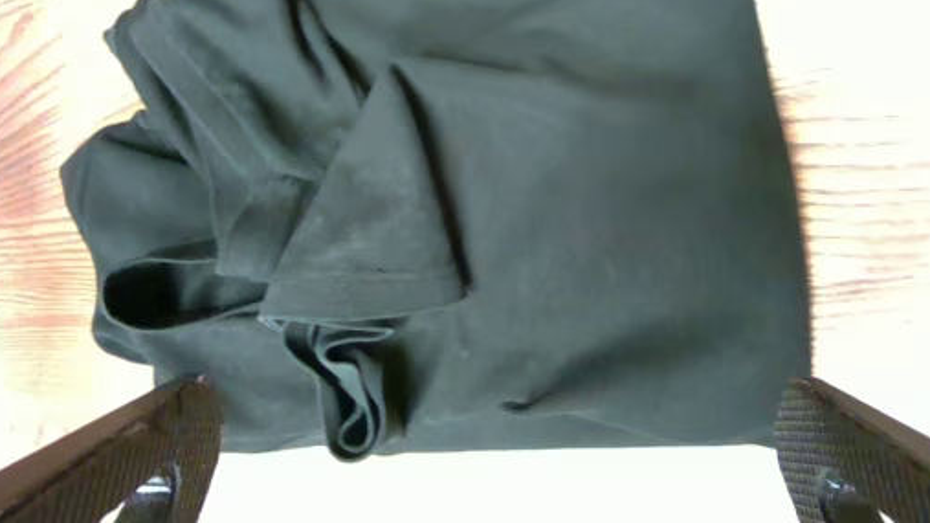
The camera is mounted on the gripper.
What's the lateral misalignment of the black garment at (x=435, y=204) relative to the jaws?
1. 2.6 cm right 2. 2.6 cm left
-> 2
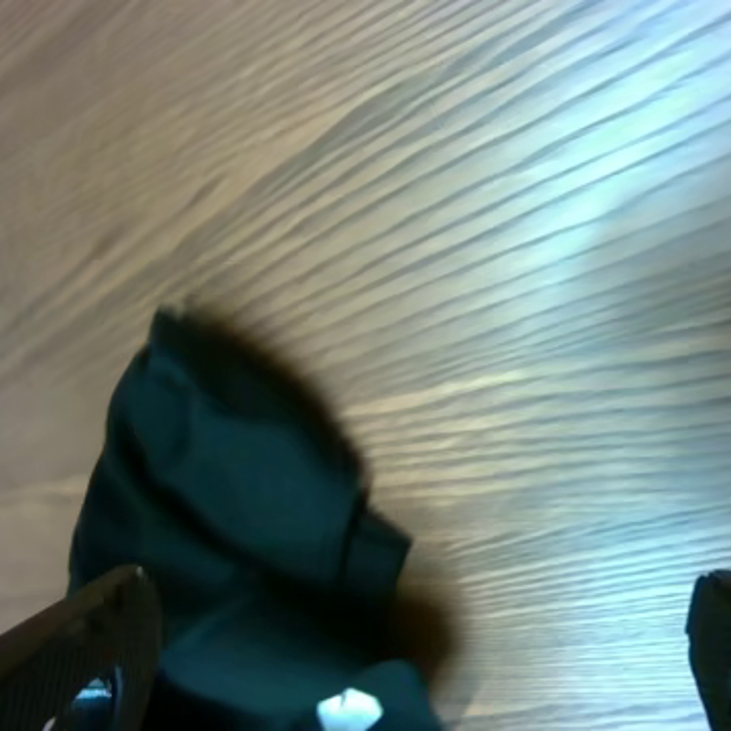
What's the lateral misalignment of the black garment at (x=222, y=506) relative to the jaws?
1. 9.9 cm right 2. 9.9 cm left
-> 2
